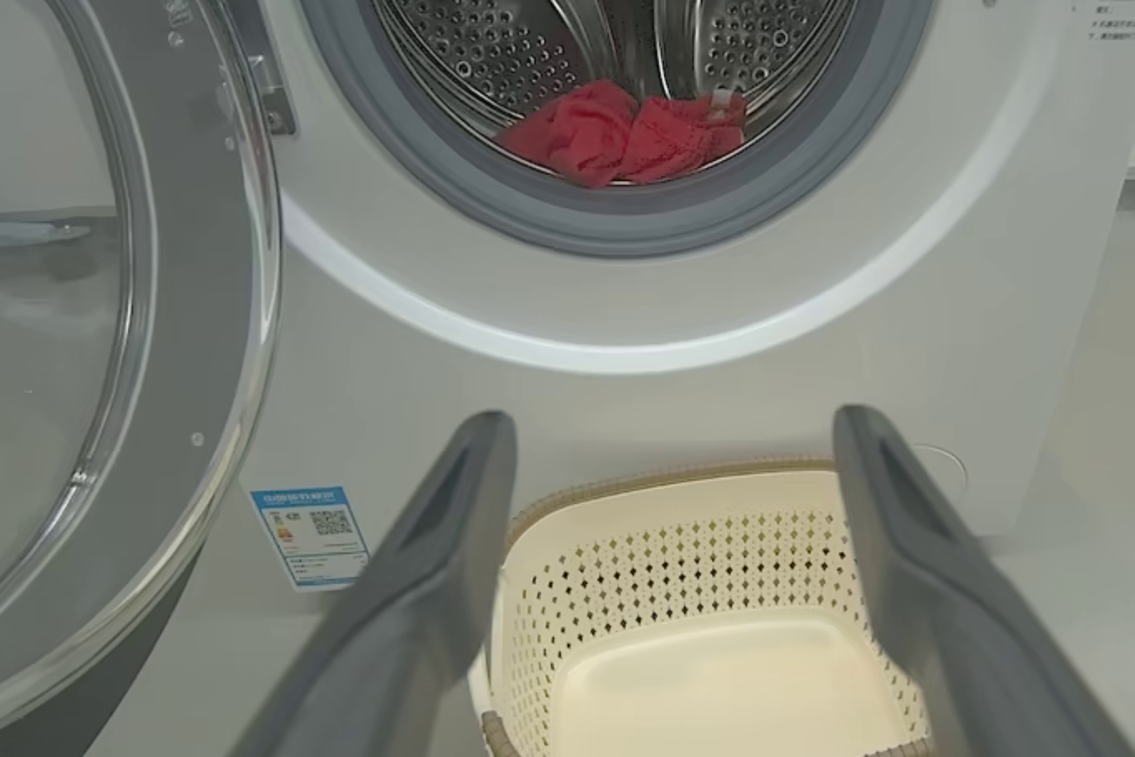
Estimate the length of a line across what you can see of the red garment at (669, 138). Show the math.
Actual span ≈ 7.4 cm
Endpoints: (628, 143), (742, 130)
Apparent span = √((742 - 628)² + (143 - 130)²) = 115 px
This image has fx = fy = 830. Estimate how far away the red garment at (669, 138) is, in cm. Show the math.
Depth = focal length × actual span / apparent span = 830 × 7.4 / 115 = 53.4 cm
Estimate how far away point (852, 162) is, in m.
0.47
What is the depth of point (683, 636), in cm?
57.9
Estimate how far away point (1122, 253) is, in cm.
105.2
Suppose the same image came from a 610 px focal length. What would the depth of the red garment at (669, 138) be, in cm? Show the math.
Depth = focal length × actual span / apparent span = 610 × 7.4 / 115 = 39.3 cm
